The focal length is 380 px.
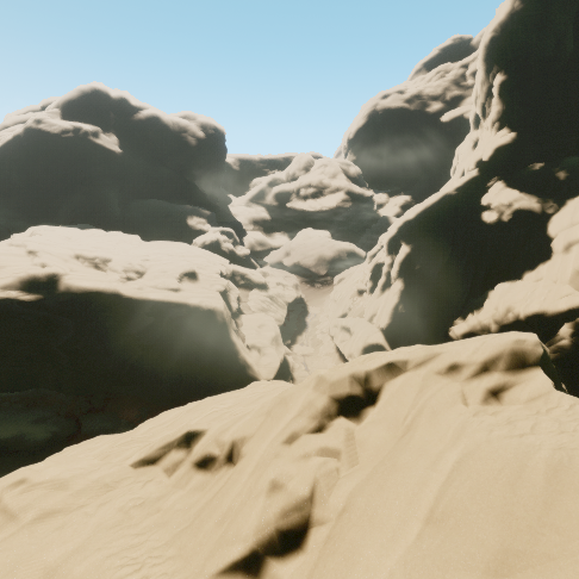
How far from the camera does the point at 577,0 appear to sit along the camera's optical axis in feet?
92.5

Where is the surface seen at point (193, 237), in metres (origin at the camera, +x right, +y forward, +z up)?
(-15.84, 64.42, 8.93)

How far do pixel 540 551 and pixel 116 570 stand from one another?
778 centimetres

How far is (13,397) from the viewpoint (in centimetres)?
3954

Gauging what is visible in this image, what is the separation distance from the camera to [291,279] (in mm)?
60468

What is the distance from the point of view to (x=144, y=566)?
845 centimetres

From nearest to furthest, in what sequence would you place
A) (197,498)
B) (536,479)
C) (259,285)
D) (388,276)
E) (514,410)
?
(536,479) → (514,410) → (197,498) → (388,276) → (259,285)

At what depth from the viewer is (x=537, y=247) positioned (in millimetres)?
28673

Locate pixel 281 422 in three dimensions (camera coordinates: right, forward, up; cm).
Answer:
(-15, 973, -320)

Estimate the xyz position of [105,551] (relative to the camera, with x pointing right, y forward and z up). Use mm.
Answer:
(-3818, 8865, -5428)

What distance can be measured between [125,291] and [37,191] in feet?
127

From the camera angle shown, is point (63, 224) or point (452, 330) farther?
point (63, 224)

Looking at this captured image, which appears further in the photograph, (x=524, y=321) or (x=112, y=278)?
(x=112, y=278)

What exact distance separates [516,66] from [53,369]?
49.3 meters

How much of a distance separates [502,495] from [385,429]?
300cm

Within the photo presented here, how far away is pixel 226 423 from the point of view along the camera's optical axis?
11028mm

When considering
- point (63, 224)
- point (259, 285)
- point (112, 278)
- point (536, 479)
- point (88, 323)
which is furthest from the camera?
point (63, 224)

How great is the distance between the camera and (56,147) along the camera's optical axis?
202ft

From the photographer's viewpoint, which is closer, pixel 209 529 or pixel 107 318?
pixel 209 529

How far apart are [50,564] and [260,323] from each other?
34.5m

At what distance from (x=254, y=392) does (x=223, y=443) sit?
832cm

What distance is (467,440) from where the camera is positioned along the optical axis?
298 inches

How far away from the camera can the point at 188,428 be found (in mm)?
11153
